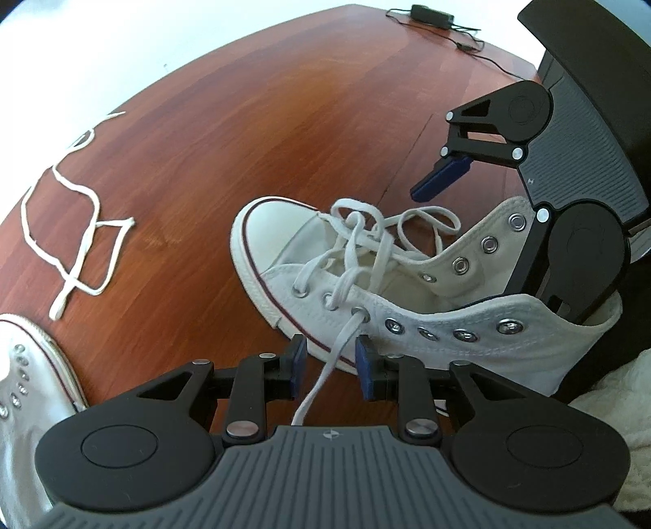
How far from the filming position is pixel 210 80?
409 mm

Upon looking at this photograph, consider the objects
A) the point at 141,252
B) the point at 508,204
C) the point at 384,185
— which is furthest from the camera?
the point at 384,185

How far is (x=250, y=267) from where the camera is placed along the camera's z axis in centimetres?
19.5

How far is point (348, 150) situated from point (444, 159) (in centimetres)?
15.0

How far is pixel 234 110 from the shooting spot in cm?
35.7

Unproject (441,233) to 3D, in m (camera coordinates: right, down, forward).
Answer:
(0.099, -0.032, 0.267)

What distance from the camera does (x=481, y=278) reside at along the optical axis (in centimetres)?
16.2

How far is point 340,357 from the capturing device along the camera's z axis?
0.582 feet

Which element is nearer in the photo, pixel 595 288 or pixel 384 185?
pixel 595 288

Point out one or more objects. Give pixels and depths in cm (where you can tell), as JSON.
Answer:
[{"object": "loose white lace", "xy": [87, 239]}, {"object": "wooden table", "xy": [243, 121], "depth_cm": 34.2}, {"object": "black power adapter", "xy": [431, 14], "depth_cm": 71.0}, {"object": "white high-top shoe", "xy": [549, 337], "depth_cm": 9.3}]

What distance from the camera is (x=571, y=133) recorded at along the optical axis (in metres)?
0.106

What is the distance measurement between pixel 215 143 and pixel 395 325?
0.970ft

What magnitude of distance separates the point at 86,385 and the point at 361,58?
635mm

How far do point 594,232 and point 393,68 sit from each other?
1.689 feet

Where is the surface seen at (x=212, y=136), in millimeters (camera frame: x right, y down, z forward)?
(-145, -158, 324)

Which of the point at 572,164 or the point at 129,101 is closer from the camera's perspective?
the point at 572,164

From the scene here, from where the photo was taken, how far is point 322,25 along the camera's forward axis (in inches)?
24.22

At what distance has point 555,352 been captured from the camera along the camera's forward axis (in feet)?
0.321
